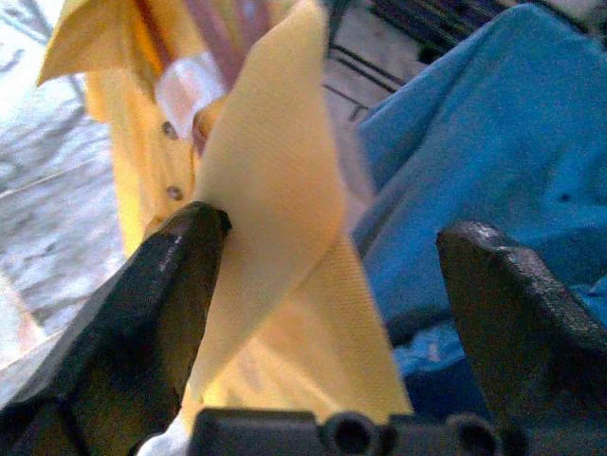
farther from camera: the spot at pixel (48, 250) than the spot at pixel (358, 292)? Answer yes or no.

yes

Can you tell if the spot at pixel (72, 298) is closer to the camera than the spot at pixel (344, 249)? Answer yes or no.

no

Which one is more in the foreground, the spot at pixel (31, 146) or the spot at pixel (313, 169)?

Going with the spot at pixel (313, 169).

